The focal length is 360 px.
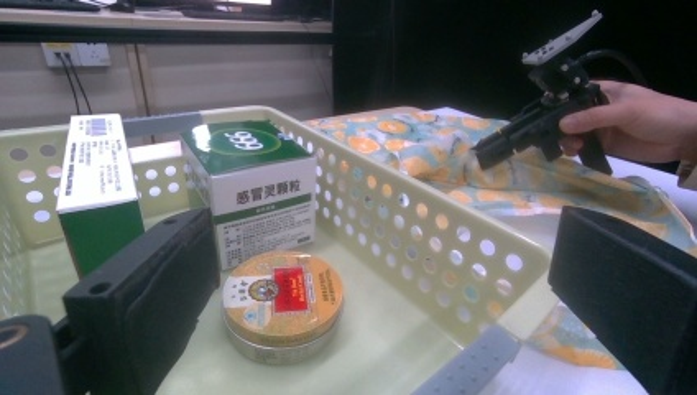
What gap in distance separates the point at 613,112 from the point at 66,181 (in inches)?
17.35

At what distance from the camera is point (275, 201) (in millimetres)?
249

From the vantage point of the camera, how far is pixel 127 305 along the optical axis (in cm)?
5.8

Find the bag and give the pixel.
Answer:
(411, 140)

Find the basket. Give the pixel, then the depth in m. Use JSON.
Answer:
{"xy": [459, 239], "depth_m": 0.199}

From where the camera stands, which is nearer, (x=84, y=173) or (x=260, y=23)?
(x=84, y=173)

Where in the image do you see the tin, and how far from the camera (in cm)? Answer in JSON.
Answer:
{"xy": [283, 300], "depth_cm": 20.4}

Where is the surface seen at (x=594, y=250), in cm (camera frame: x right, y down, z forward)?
(5.4, 1.2, 7.8)

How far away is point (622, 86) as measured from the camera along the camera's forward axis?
1.200 ft

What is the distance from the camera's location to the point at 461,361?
0.107 m

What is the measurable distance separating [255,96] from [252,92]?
23 millimetres

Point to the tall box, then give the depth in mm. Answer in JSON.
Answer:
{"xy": [99, 190], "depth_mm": 156}

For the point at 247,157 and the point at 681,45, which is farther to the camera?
the point at 681,45

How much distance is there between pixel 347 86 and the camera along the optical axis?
1.595 metres

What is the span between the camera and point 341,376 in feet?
0.626

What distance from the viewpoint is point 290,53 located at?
66.83 inches

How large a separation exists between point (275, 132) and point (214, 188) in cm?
8.6

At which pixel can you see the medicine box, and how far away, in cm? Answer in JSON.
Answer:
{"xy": [250, 186], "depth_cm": 23.3}

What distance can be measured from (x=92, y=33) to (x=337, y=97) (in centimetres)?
96.3

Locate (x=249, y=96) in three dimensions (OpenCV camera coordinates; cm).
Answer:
(-46.3, -47.1, 165.4)

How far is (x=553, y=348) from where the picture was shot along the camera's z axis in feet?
0.727

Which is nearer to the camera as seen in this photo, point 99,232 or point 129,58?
point 99,232
